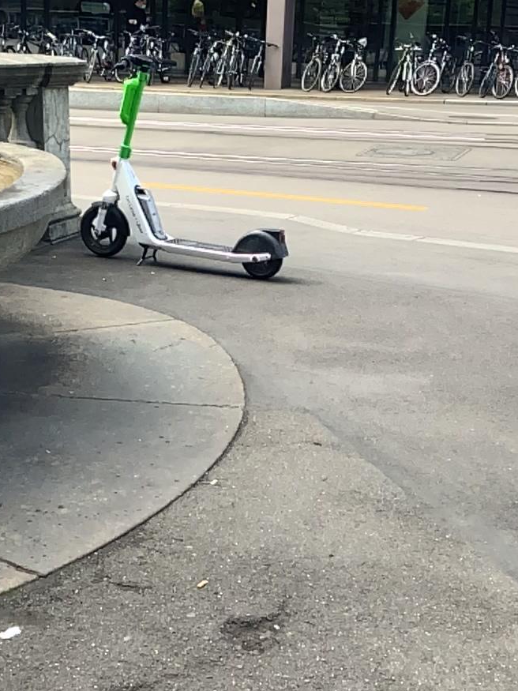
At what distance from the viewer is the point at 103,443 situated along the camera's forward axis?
4.16m

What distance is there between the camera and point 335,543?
3539 millimetres

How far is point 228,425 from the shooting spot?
4389 mm

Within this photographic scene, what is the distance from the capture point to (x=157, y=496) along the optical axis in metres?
3.76

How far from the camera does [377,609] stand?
3.17 meters

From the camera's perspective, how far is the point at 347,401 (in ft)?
15.4

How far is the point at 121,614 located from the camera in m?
3.08

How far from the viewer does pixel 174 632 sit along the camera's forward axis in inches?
119
